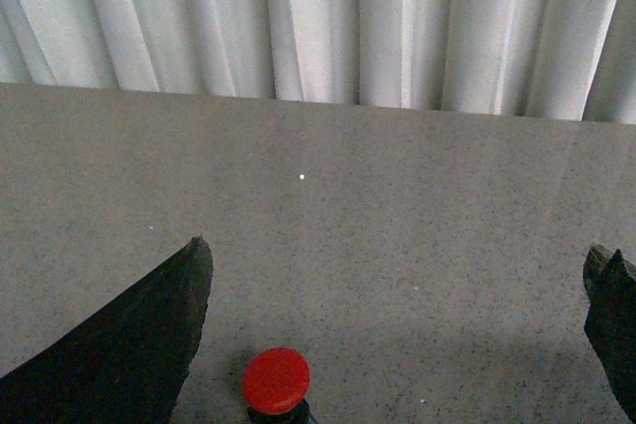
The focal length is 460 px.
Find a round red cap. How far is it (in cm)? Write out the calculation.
Pixel: (275, 385)
Endpoints: (242, 381), (309, 381)
Apparent size = 309 − 242 = 67 px
Physical size ≈ 3.8 cm
Depth = focal length × physical size / apparent size = 460 × 3.8 / 67 = 26.1 cm
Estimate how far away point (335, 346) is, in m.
0.353
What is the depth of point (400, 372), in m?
0.334
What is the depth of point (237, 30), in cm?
70.5
